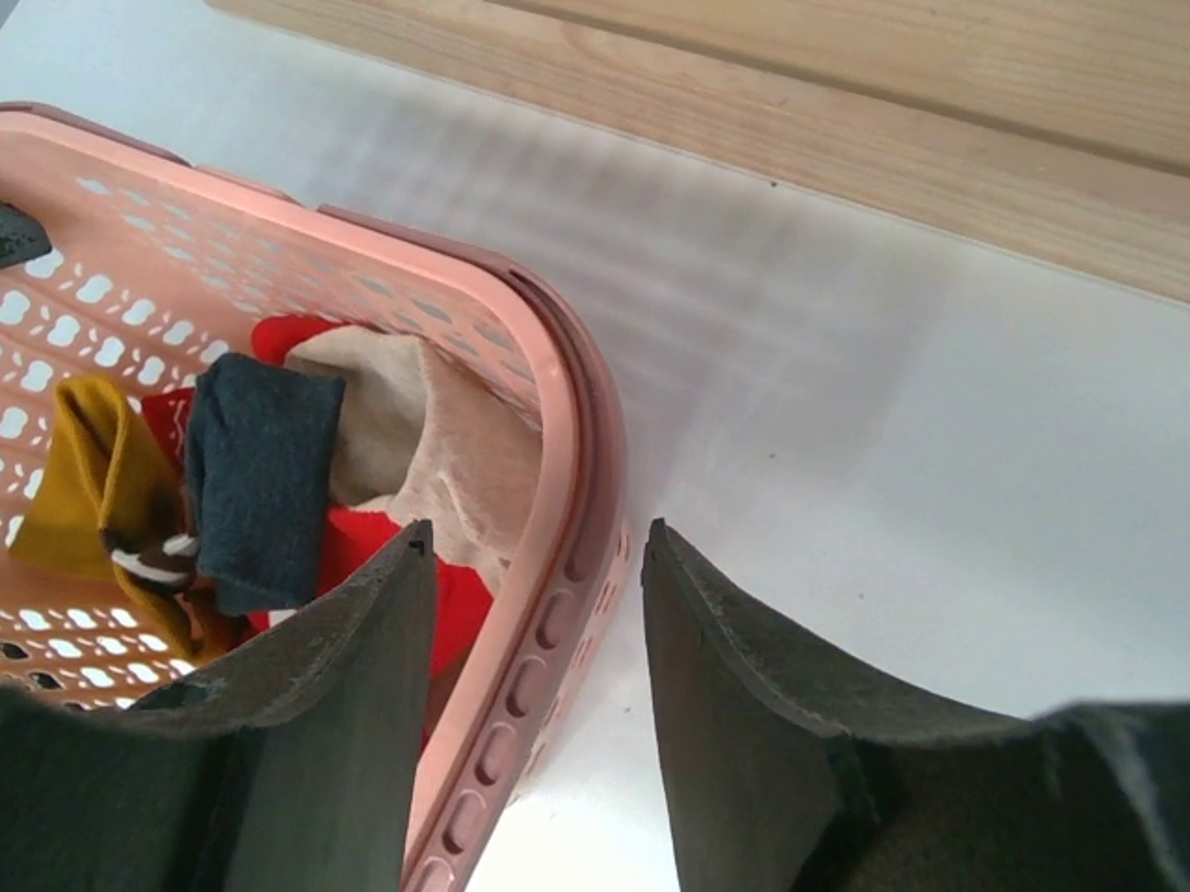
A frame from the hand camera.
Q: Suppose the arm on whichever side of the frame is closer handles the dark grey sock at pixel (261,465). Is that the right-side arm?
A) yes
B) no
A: B
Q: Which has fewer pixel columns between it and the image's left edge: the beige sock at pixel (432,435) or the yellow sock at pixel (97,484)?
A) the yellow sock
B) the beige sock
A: A
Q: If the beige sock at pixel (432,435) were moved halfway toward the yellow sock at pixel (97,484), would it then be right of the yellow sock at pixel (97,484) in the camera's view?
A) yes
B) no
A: A
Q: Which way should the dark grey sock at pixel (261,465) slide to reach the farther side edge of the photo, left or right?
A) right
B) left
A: A
